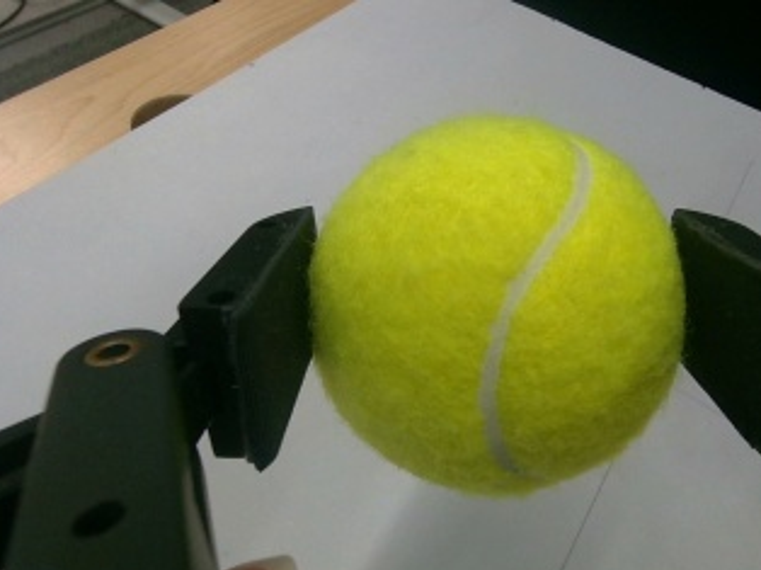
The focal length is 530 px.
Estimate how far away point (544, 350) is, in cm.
7.9
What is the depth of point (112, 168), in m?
0.274
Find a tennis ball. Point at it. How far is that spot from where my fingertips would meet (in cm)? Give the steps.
Where the fingertips would meet: pixel (480, 268), depth ≈ 10.8 cm
Tennis ball: pixel (495, 272), depth ≈ 7.8 cm
Forward = object depth - fingertip depth = 7.8 - 10.8 = -3.0 cm
Right of the fingertips ≈ 0.1 cm
Down from the fingertips ≈ 0.2 cm
Straight-line distance = √(forward² + right² + down²) = √((-3.0)² + 0.1² + 0.2²) = 3.0 cm
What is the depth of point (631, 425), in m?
0.089
